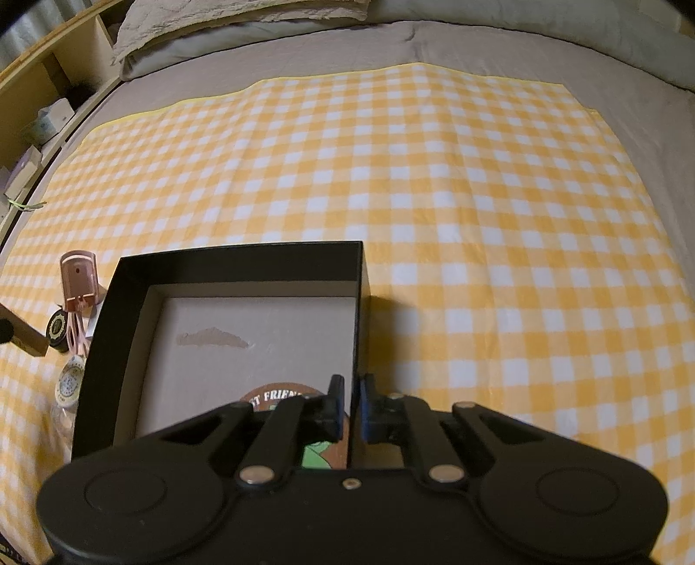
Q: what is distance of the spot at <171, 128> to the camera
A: 41.7 cm from the camera.
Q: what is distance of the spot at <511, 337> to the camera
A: 21.3 cm from the camera.
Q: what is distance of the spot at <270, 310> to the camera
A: 24.1 cm from the camera.
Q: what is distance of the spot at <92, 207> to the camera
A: 35.7 cm from the camera.
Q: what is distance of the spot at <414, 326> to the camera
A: 22.7 cm from the camera.
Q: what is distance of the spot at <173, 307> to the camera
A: 25.6 cm from the camera.
